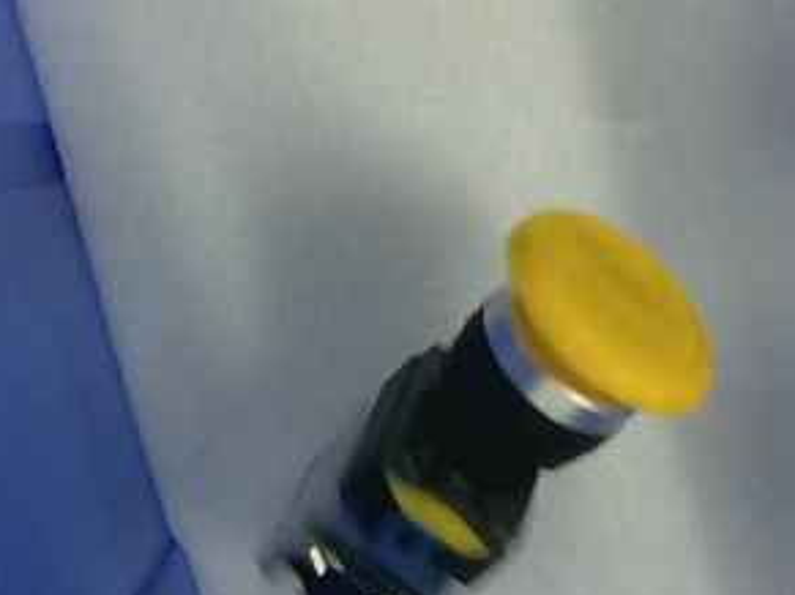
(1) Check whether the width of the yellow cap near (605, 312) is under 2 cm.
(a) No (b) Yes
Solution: (a)
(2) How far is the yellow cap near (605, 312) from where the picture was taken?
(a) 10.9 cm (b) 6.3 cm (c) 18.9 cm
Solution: (c)
